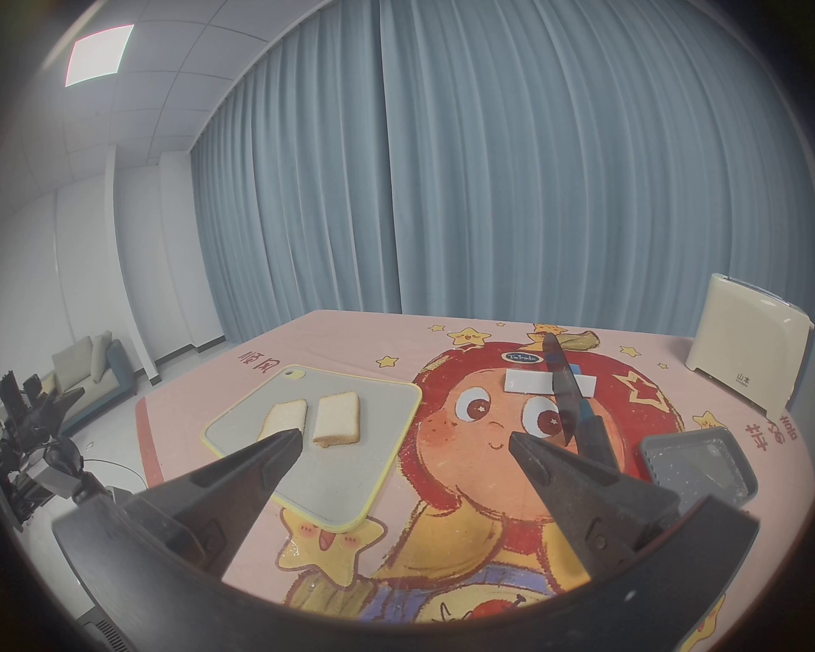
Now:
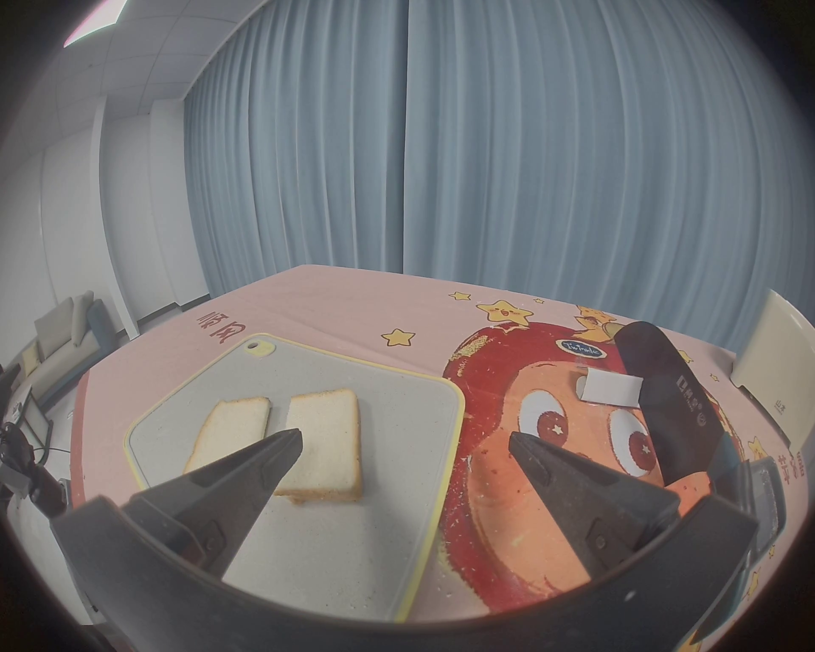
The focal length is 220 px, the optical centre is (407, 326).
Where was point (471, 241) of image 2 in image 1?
[458, 275]
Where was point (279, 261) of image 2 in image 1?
[292, 305]
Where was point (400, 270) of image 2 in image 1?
[399, 306]
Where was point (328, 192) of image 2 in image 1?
[331, 242]
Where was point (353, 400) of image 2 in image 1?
[356, 396]
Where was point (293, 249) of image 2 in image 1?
[304, 294]
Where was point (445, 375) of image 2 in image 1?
[413, 381]
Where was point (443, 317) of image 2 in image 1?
[420, 345]
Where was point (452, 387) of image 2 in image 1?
[415, 388]
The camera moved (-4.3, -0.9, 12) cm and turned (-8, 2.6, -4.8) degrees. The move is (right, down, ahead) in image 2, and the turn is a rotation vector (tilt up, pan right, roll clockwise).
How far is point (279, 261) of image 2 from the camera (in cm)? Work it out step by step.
Same point in image 1: (292, 305)
Lens distortion: too large to triangulate
Estimated depth: about 135.6 cm
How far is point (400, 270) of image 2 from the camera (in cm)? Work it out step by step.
Same point in image 1: (399, 306)
Lens distortion: small
With the camera's turn undone = (399, 306) rotated by (8, -2.6, 4.8) degrees = (392, 273)
Parallax in x = 392 - 400 = -8 px, too small to triangulate
Estimated depth: about 100.9 cm
